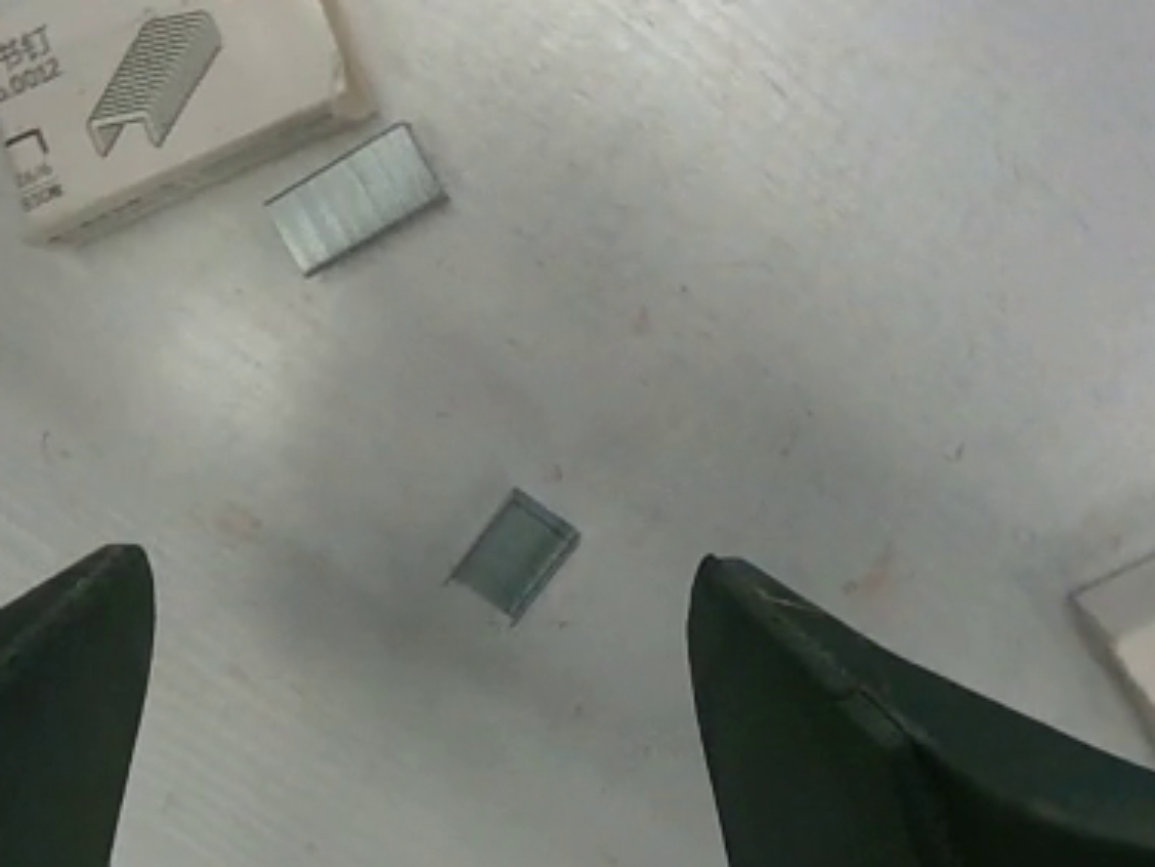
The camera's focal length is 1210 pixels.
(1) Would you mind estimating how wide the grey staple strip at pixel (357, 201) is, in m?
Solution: 0.013 metres
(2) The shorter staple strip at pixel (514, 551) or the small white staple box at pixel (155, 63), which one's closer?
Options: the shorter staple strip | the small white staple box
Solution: the small white staple box
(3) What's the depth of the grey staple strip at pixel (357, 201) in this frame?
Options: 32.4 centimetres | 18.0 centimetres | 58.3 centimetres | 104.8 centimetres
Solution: 18.0 centimetres
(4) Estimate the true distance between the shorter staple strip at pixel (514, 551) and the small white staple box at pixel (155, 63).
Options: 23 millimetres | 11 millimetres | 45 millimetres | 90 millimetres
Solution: 90 millimetres
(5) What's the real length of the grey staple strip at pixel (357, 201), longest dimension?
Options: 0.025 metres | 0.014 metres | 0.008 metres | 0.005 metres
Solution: 0.025 metres
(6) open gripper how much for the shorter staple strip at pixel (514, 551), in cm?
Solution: 1.3 centimetres
